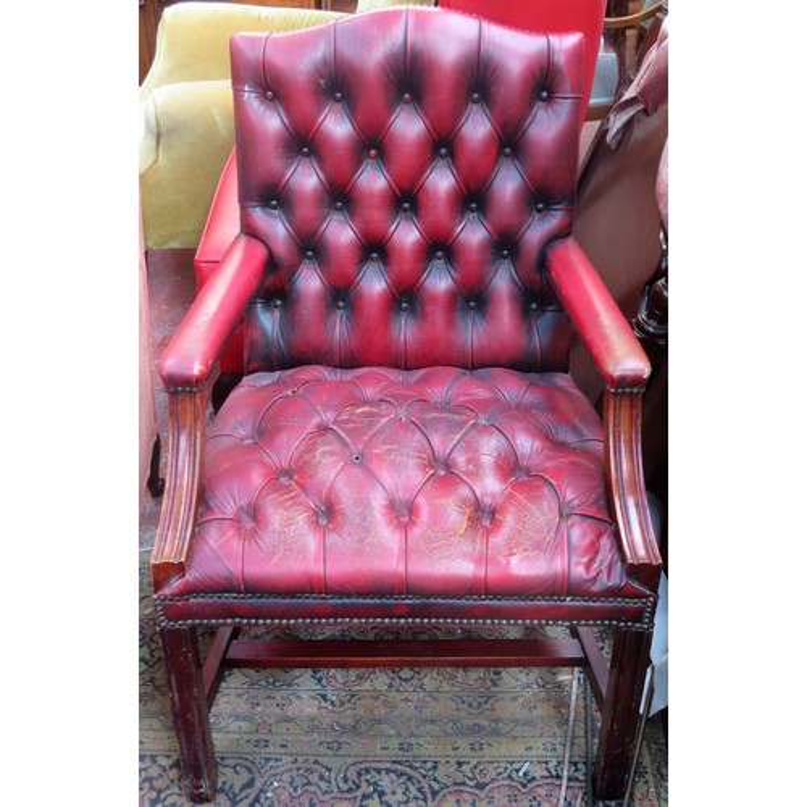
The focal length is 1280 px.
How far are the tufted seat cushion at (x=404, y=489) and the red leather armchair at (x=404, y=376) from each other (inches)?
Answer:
approx 12.3 inches
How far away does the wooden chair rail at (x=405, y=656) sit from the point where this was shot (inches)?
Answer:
Maybe 70.9 inches.
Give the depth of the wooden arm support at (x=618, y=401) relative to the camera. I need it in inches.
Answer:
Looks like 65.2 inches.
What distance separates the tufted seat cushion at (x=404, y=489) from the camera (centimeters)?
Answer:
It's 170.6 centimeters away.
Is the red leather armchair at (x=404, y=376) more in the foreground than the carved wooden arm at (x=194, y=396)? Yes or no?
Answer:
no
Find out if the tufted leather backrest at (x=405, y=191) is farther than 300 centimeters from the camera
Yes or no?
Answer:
no
